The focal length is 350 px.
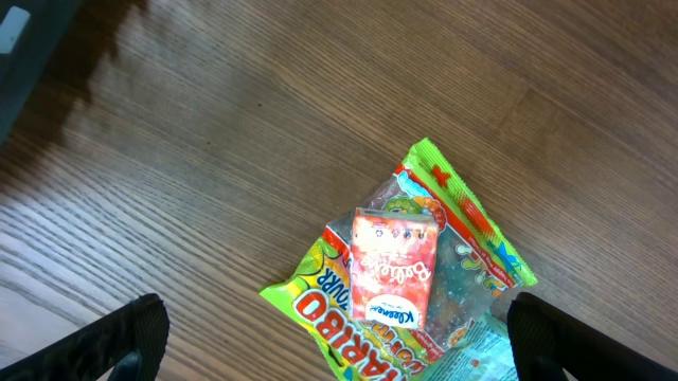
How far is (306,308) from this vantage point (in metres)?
0.240

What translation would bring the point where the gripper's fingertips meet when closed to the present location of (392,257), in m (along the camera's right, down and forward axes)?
(0.033, 0.007, 0.114)

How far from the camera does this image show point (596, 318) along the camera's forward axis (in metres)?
0.290

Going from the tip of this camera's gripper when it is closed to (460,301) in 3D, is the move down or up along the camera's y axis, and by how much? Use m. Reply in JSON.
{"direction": "down", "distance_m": 0.044}

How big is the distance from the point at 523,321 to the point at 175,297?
0.820 ft

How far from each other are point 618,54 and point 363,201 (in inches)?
8.76

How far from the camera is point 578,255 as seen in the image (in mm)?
280

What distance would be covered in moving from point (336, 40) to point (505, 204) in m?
0.179

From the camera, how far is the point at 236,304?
266 millimetres

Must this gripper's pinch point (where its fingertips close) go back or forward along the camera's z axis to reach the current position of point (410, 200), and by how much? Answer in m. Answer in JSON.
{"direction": "forward", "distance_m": 0.136}

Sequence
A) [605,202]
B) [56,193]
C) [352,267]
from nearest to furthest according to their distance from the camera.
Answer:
1. [352,267]
2. [56,193]
3. [605,202]

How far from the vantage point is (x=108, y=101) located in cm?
23.7

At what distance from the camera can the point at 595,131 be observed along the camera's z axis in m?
0.265

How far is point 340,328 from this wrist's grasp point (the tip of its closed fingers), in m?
0.163

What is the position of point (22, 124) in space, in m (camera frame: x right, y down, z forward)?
(-0.220, -0.046, 0.235)

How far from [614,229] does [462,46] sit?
0.195m

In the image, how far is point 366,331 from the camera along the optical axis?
0.246 metres

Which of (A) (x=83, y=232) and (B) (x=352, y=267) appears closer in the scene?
(B) (x=352, y=267)

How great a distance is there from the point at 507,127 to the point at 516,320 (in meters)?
0.204

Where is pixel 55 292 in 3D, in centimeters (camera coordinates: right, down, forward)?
(-21.4, 7.6, 25.5)

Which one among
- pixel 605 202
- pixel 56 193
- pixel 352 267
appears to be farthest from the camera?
pixel 605 202

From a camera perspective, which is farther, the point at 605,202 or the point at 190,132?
the point at 605,202

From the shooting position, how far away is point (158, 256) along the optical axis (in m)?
0.256

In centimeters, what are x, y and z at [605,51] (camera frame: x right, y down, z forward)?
(20.0, -10.6, 25.6)

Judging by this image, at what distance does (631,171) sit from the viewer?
272 millimetres

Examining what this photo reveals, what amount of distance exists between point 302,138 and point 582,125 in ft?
0.707

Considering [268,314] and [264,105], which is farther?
[268,314]
